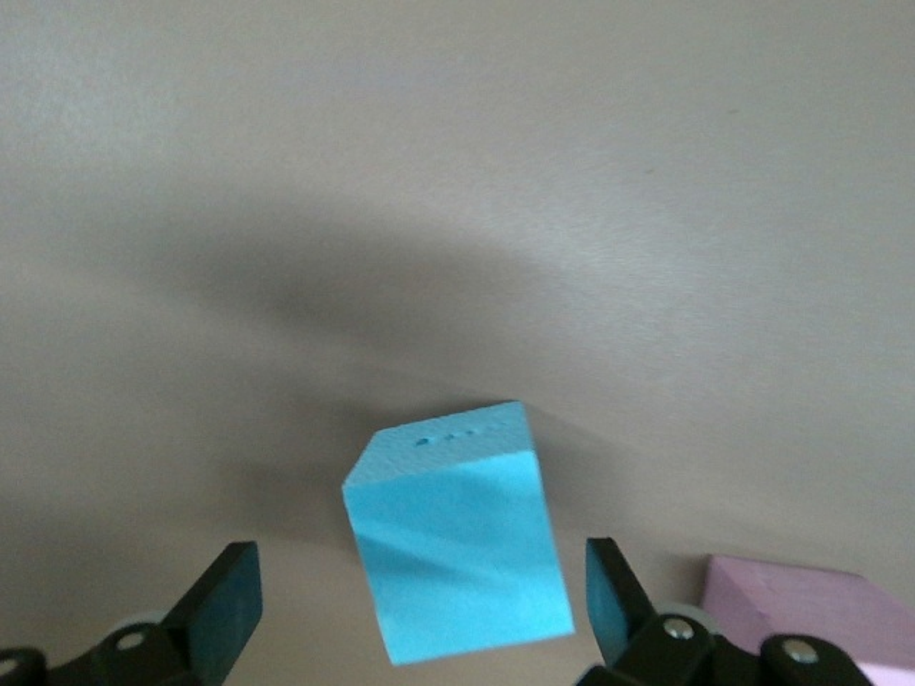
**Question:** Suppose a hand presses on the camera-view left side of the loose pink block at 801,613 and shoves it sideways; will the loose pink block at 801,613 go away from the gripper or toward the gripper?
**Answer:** Away from the gripper.

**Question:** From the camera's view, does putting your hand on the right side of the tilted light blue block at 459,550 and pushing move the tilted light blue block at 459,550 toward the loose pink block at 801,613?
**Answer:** No.

